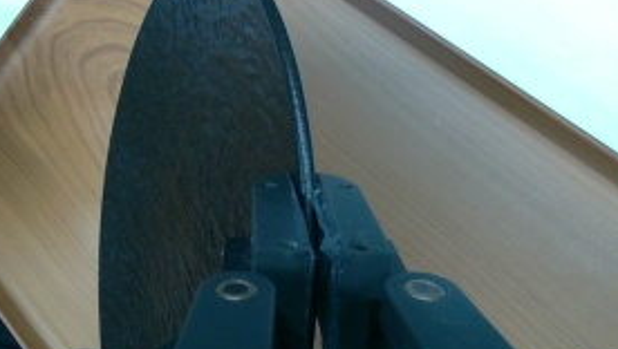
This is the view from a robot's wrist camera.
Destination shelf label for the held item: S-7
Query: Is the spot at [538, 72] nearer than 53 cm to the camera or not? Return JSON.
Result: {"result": true}
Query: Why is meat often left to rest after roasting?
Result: Resting lets the juices settle back through the meat, so less is lost when it is carved.
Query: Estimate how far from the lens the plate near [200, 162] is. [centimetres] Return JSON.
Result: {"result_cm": 16.6}
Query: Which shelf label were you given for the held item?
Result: The shelf label I was given is S-7.
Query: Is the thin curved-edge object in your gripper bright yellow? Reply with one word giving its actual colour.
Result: Black
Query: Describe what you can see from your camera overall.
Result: My dark gripper fingers are at the bottom of the view, pinching a thin, dark object with a curved outline and a textured face. Behind it is a wood-grain surface with a raised border, and a pale area lies beyond that border.
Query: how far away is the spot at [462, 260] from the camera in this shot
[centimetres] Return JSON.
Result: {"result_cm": 22.1}
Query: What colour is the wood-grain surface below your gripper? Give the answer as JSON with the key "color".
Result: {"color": "light brown"}
